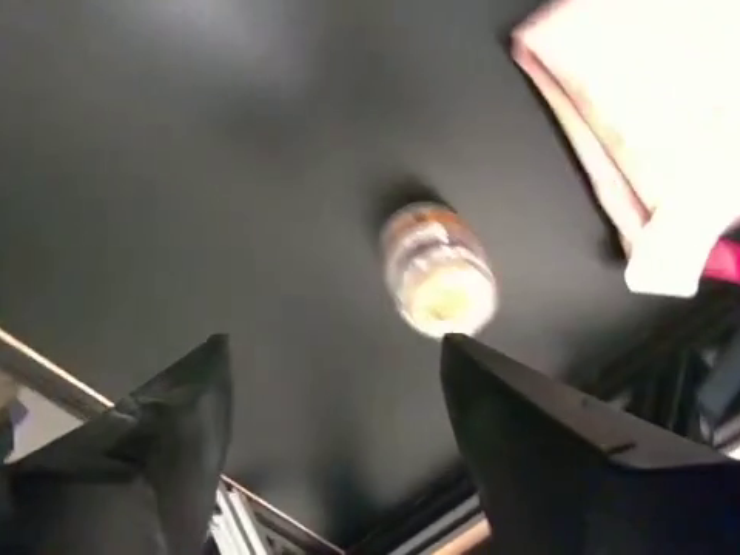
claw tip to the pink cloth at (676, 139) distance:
0.181 meters.
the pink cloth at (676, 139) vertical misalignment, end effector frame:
0.037 meters up.
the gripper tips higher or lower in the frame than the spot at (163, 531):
Higher.
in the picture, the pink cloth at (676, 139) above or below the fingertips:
Above.
